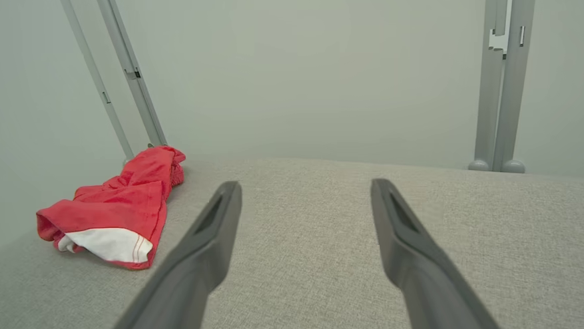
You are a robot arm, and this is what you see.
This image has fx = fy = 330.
By my estimate, the surface at (381, 194) is 9.8 centimetres from the camera.
Relative to the camera, the surface at (60, 184) sits at a depth of 85.8 centimetres.
By my estimate, the surface at (491, 8) is 56.3 centimetres from the camera.
Between the surface at (294, 88) and the surface at (96, 164), the one more in the foreground is the surface at (294, 88).
